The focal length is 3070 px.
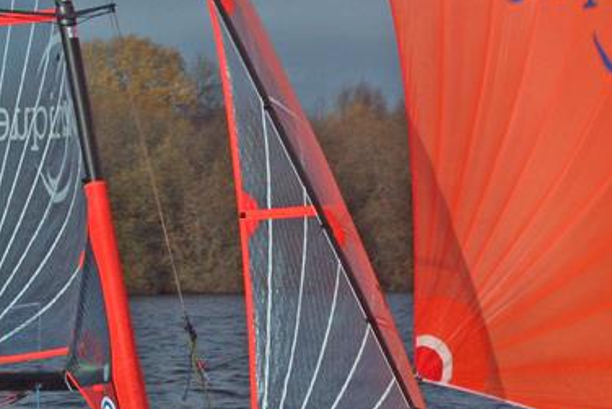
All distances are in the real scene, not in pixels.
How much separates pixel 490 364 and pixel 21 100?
3677 millimetres

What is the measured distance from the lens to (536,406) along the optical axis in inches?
531

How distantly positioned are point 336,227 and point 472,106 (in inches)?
42.9

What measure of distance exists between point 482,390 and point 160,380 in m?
29.6

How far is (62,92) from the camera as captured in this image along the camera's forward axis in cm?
1592

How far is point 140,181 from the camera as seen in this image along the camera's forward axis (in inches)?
2955

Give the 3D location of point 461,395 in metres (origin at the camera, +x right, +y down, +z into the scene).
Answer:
(2.05, 2.52, 40.59)

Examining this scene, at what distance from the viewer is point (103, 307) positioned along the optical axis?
1545 centimetres

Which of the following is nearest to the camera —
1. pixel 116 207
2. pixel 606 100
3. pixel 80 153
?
pixel 606 100

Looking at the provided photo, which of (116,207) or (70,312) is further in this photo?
(116,207)

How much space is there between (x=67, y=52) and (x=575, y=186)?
9.54ft

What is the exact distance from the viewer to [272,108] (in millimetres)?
14152

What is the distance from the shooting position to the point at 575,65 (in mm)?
13125

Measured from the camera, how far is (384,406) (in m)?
14.2

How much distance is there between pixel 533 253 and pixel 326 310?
135 cm

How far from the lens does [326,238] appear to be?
46.6ft

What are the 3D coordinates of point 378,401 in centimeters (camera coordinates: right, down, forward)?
(34, 91, 1423)

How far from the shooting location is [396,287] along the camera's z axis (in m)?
77.5

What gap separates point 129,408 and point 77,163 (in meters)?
1.67

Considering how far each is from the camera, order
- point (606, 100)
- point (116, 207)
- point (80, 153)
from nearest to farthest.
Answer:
point (606, 100) < point (80, 153) < point (116, 207)

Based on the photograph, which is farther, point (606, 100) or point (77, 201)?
point (77, 201)

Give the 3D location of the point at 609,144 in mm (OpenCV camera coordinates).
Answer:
(1286, -255, 13085)

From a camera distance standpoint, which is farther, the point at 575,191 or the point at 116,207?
the point at 116,207
